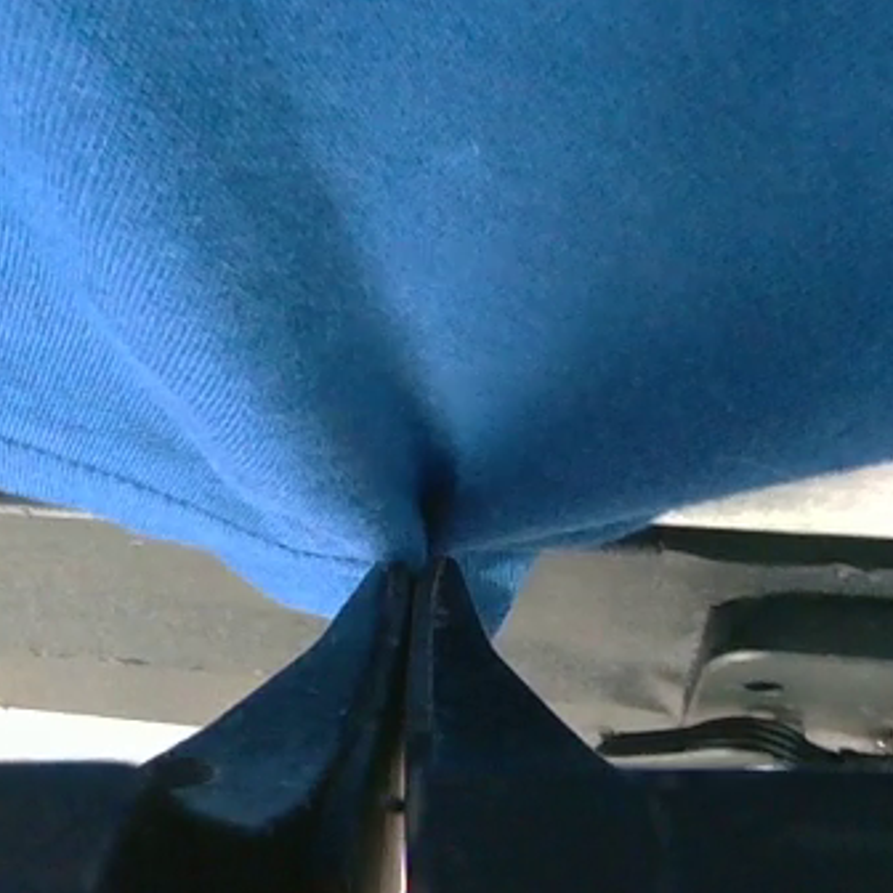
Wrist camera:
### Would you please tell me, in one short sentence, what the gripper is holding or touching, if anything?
The gripper is pinching a piece of blue fabric between its jaws.

### How big is the sideways gap from the hand to the navy t-shirt near (461, 136), and which way, in cm? Just the number. Count right as positive.
0.6

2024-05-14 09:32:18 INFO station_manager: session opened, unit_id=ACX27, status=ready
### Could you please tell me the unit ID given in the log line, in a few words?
The unit ID is ACX27.

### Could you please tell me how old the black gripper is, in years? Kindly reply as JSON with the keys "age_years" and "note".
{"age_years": null, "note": "The gripper's age can't be told from the photo."}

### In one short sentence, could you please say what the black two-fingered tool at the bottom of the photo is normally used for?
It is normally used for grasping and moving objects.

